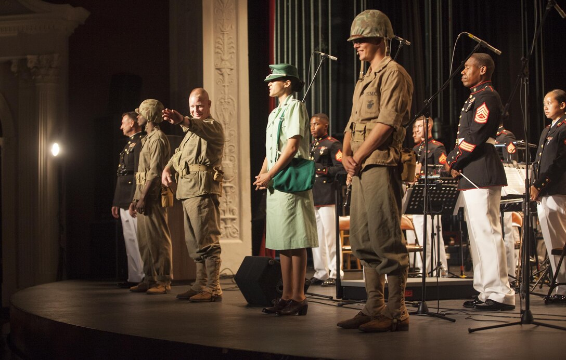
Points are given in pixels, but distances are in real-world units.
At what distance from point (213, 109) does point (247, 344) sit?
186 inches

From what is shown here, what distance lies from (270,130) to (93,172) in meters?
5.98

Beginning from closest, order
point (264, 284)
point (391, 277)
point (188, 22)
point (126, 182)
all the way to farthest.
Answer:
point (391, 277) < point (264, 284) < point (126, 182) < point (188, 22)

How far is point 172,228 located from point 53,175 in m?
3.46

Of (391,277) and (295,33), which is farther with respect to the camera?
(295,33)

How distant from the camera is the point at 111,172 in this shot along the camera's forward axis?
881 centimetres

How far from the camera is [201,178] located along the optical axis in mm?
5160

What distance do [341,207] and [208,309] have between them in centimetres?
461

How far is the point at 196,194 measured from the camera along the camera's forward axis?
516 centimetres

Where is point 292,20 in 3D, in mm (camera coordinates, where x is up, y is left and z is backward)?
(2231, -134, -9156)

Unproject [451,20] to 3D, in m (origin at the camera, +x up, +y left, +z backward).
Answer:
(2.26, -2.37, -9.27)

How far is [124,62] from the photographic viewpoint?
9.93 metres

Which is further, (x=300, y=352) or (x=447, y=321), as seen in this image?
(x=447, y=321)

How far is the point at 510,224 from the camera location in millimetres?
6867

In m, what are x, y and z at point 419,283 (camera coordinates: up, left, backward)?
(-0.78, -1.03, -4.96)

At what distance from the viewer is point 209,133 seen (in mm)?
5047

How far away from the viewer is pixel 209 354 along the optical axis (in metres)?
3.17

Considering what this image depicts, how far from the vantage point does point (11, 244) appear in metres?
10.1

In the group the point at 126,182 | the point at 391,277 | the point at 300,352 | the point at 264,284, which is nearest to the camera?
the point at 300,352

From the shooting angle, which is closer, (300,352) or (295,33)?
(300,352)

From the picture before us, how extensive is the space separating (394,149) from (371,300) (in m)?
0.84

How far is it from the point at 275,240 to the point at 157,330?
0.97m

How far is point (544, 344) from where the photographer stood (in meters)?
3.13
